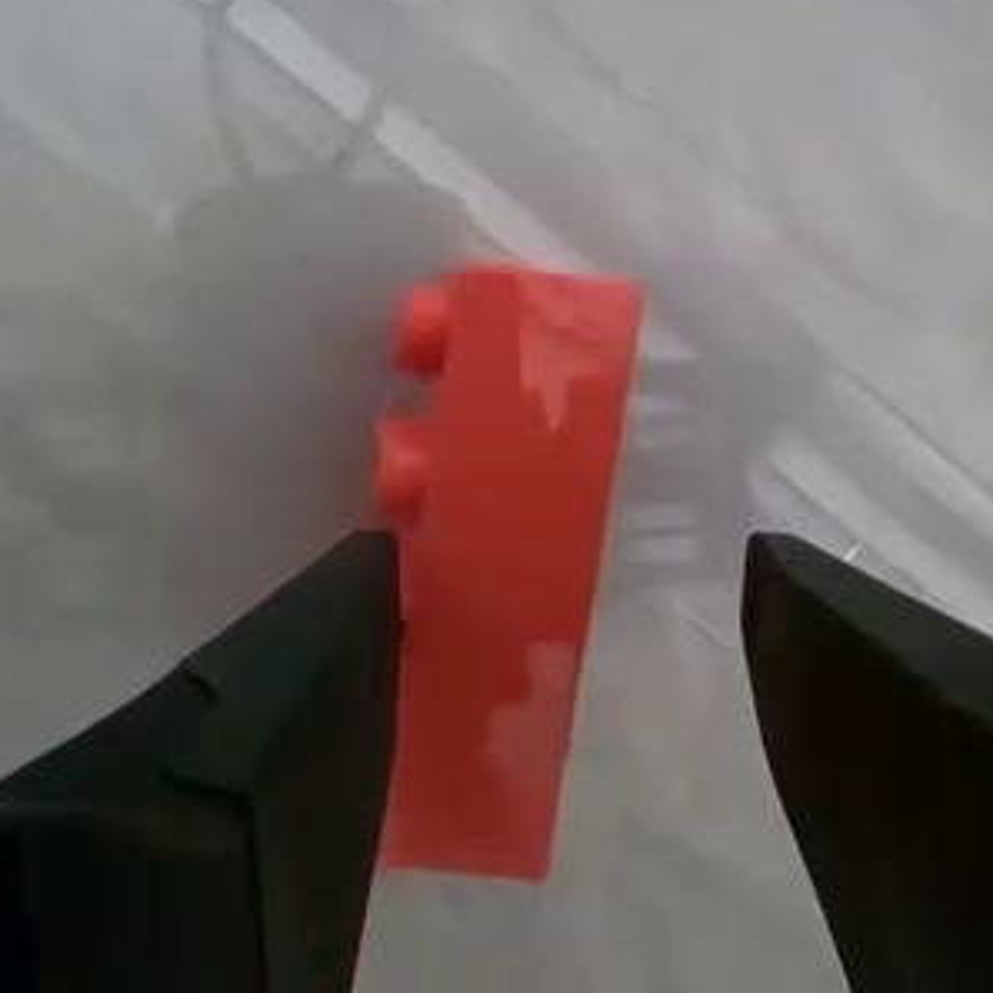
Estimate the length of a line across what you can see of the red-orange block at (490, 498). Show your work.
Real size ~ 6.1 cm
Endpoints: (429, 868), (528, 269)
Size in the image = sqrt((528 - 429)**2 + (868 - 269)**2) = 607 px
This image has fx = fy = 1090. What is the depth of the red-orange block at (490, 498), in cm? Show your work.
Distance from the camera = focal length * real size / size in the image = 1090 * 6.1 / 607 = 11.0 cm
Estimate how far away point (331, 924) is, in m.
0.075
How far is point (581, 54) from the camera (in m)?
0.142
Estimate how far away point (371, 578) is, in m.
0.089
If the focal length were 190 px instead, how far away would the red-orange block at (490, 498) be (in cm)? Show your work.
Distance from the camera = focal length * real size / size in the image = 190 * 6.1 / 607 = 1.9 cm
